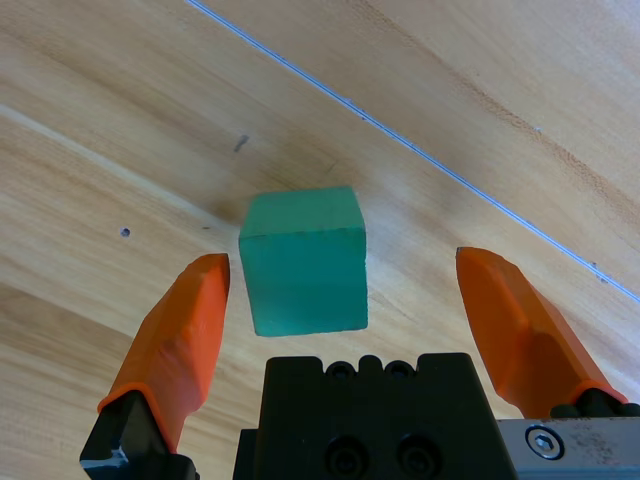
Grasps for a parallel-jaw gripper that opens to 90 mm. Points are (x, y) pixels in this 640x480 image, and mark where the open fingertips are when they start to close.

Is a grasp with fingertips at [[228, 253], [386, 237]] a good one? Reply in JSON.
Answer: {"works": true}

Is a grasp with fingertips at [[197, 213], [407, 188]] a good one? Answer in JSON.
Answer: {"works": true}

